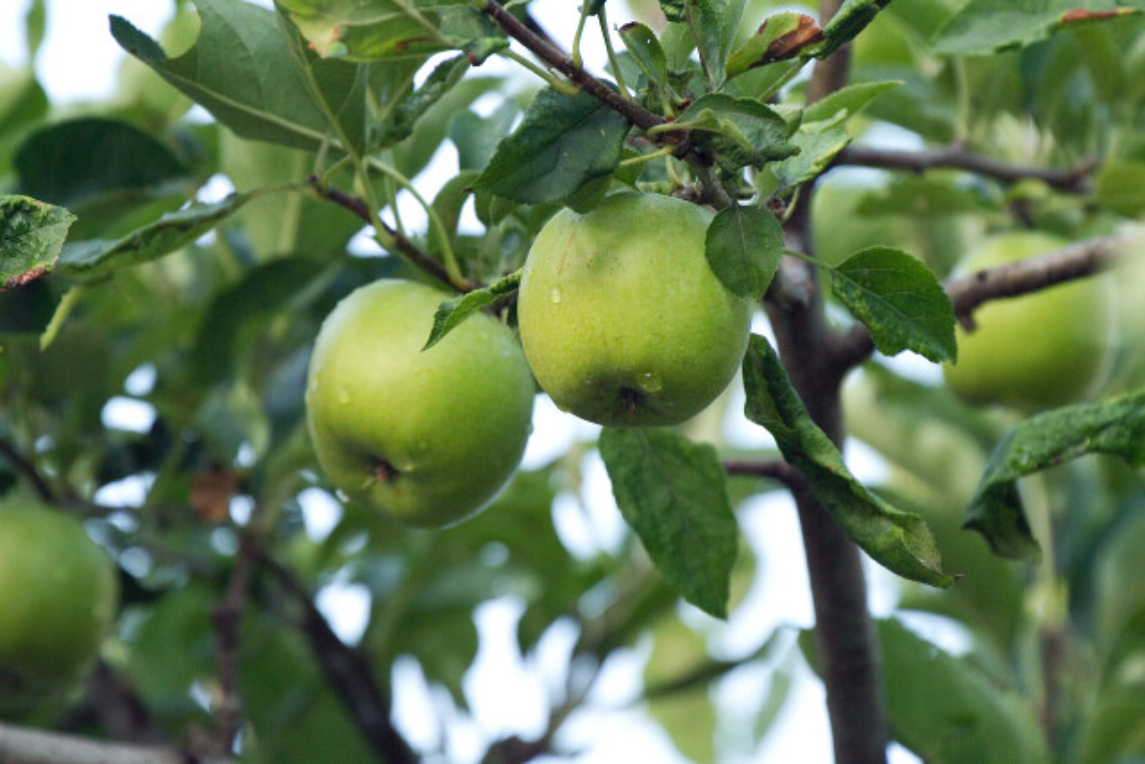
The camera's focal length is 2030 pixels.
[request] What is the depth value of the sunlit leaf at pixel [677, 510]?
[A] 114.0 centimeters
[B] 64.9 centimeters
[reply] [B]
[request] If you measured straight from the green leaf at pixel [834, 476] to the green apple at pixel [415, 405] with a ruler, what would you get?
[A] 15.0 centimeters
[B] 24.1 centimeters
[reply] [A]
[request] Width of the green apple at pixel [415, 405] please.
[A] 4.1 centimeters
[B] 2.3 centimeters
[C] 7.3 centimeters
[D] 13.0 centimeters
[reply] [C]
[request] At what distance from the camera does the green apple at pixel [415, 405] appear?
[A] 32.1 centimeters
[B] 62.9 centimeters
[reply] [B]
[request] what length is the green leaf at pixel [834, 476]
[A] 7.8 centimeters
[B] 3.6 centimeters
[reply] [A]
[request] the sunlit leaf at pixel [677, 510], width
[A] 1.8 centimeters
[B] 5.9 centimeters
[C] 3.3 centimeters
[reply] [C]
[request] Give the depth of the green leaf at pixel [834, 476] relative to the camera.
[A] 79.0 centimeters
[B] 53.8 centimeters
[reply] [B]
